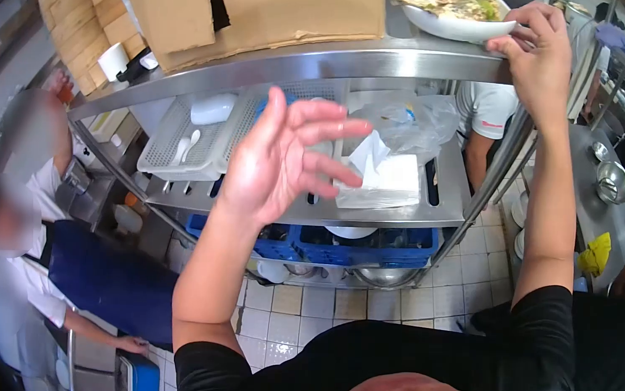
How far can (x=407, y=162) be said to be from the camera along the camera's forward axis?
590 mm

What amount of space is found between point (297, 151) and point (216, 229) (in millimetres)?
115

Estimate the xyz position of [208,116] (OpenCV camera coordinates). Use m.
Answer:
(-0.405, -0.286, 0.903)

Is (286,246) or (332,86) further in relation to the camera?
(286,246)

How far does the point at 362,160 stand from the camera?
21.45 inches

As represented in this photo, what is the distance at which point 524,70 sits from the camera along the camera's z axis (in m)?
0.173

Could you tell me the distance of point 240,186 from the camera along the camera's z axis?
0.699 feet

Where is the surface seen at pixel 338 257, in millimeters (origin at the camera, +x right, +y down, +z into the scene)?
(92, 235, 960)

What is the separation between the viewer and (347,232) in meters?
0.871

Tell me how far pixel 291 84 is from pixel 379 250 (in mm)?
670

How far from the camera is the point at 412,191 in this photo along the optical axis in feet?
1.895

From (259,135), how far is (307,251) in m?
0.795

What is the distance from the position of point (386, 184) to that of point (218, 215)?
0.425 metres

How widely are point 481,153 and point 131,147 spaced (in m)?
2.071

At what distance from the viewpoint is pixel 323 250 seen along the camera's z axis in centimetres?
93.6

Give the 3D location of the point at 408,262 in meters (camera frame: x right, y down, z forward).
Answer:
(0.363, 0.268, 0.936)

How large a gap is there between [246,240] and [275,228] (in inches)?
30.20

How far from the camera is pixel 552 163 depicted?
19.7 cm

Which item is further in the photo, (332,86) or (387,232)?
(387,232)

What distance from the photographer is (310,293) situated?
1.580 meters
